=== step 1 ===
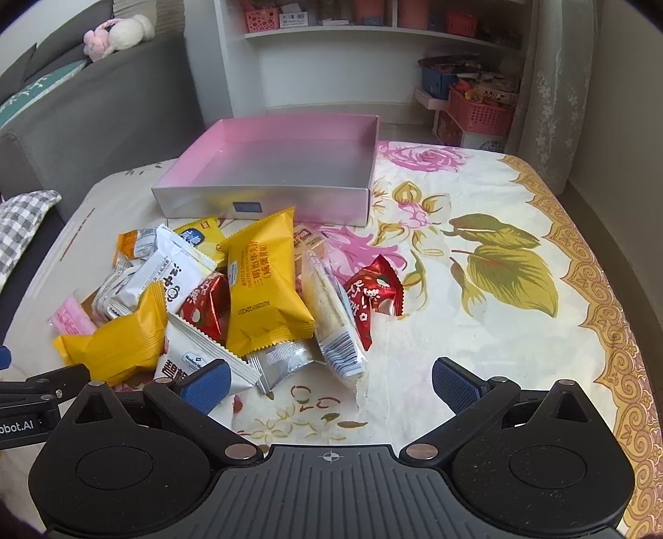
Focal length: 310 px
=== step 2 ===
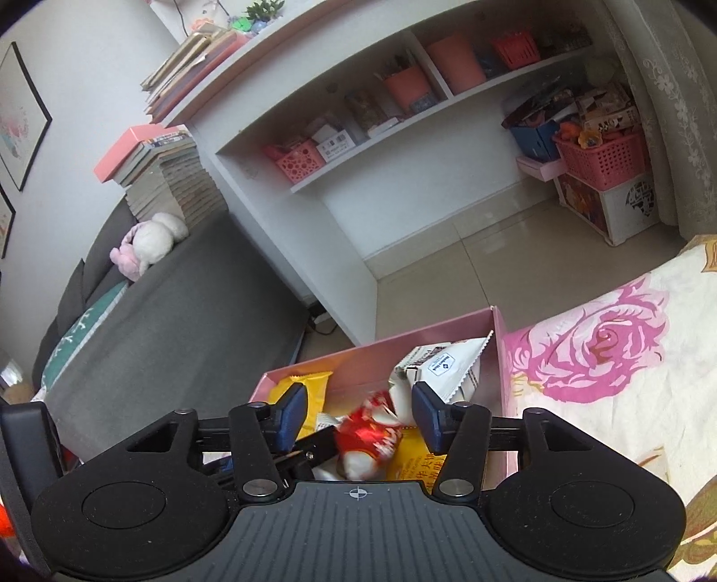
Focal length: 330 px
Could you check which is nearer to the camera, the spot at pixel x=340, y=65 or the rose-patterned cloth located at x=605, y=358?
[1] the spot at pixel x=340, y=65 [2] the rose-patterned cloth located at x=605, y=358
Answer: [2]
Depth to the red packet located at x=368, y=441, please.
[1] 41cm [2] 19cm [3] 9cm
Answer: [2]
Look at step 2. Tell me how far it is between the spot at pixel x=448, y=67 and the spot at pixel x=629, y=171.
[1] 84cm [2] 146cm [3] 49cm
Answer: [3]
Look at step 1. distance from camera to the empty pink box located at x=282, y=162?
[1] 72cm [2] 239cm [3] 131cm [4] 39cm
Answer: [4]
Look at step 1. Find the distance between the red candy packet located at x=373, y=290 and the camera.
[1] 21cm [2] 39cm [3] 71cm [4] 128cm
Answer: [1]
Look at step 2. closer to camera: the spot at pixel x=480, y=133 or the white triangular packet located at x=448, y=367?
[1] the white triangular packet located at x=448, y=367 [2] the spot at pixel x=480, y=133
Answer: [1]
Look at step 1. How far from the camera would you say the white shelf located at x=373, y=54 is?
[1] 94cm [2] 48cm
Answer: [1]
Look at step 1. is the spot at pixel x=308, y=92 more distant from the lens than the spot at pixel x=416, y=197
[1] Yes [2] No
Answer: [1]
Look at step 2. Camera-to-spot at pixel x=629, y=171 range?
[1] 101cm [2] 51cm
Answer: [2]
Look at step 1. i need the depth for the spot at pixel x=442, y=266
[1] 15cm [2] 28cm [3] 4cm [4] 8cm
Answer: [2]
